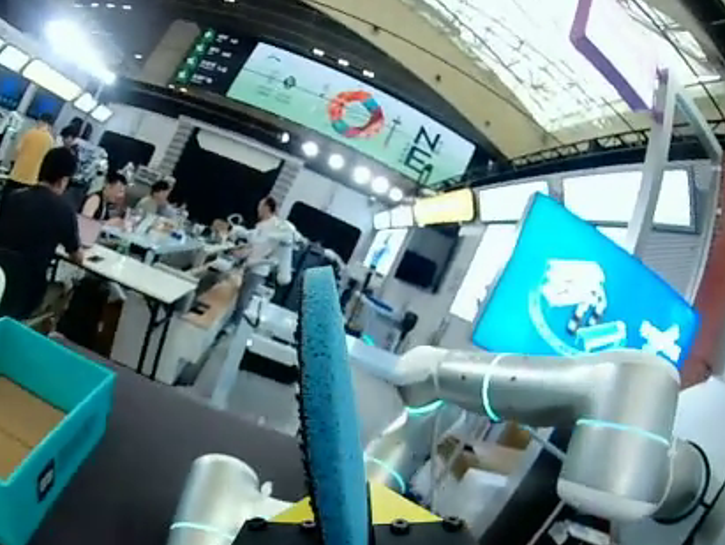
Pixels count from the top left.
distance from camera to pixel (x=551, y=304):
1.28 m
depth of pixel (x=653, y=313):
1.21 m
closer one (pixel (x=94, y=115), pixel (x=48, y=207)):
Pixel (x=48, y=207)
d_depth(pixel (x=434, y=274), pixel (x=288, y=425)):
2.82 m
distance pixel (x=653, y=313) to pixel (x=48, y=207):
2.68 m
